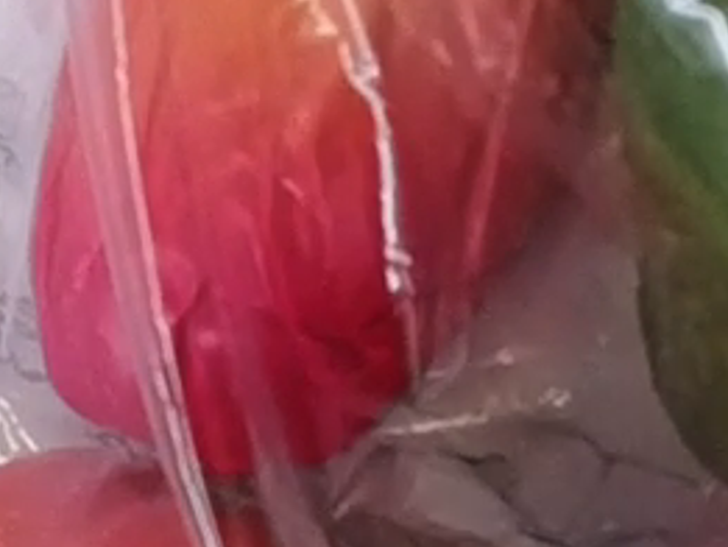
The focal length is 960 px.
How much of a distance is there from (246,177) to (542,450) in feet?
0.17

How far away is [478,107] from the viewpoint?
7.6 centimetres

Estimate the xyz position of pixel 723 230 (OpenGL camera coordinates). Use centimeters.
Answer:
(2.3, 0.3, -5.8)

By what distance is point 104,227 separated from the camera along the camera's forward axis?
0.09 metres

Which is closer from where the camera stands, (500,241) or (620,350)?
(500,241)

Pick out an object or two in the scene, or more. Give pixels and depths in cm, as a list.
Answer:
- red fruit (277, 76): 7.8 cm

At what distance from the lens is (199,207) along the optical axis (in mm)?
83

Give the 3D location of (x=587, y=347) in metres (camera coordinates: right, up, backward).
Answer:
(0.026, -0.009, -0.109)

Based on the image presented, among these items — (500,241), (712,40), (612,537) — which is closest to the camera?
(712,40)

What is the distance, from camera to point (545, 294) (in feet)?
0.36

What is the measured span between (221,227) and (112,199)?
0.01m

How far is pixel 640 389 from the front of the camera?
0.349ft

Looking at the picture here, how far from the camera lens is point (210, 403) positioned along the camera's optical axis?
0.09m

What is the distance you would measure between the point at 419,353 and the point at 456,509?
3.9 cm

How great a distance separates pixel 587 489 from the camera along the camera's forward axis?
4.24 inches

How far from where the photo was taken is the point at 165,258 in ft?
0.28

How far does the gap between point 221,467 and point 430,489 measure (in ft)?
0.11
